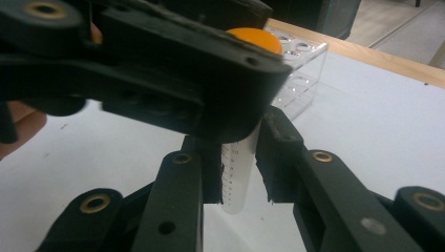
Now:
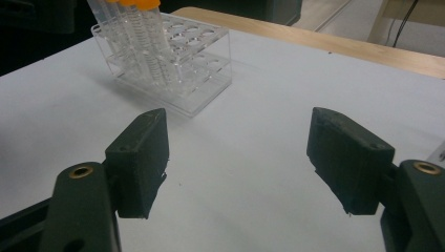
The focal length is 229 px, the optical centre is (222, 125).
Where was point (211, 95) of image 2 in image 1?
[290, 115]
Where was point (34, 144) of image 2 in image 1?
[99, 141]
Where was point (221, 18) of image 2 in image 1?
[288, 29]
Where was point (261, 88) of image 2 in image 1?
[347, 116]
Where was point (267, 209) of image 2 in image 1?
out of view
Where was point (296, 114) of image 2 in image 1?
[395, 155]
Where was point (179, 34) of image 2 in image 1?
hidden
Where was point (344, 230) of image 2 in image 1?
out of view
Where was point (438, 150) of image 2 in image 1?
out of view
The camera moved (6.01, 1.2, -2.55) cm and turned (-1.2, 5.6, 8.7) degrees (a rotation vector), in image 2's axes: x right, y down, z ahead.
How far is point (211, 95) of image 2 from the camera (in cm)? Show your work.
Match in image 1: (290, 115)
Lens distortion: small
With the camera's turn undone = (290, 115) rotated by (1.2, -5.6, -8.7) degrees = (264, 102)
Parallax in x = 264 - 211 = 53 px
Pixels from centre = 264 - 222 = 42 px
Depth = (focal length * move right - pixels from centre * move ahead) / parallax = (229 * 6.01 - 42 * (-2.55)) / 53 = (1376.29 - (-107.1)) / 53 = 1483.39 / 53 = 28.0 cm
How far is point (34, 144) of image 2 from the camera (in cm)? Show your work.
Match in image 1: (99, 141)
Lens distortion: small
With the camera's turn undone = (99, 141) rotated by (1.2, -5.6, -8.7) degrees = (73, 158)
Parallax in x = 73 - 34 = 39 px
Pixels from centre = 73 - 222 = -149 px
Depth = (focal length * move right - pixels from centre * move ahead) / parallax = (229 * 6.01 - (-149) * (-2.55)) / 39 = (1376.29 - 379.95) / 39 = 996.34 / 39 = 25.5 cm
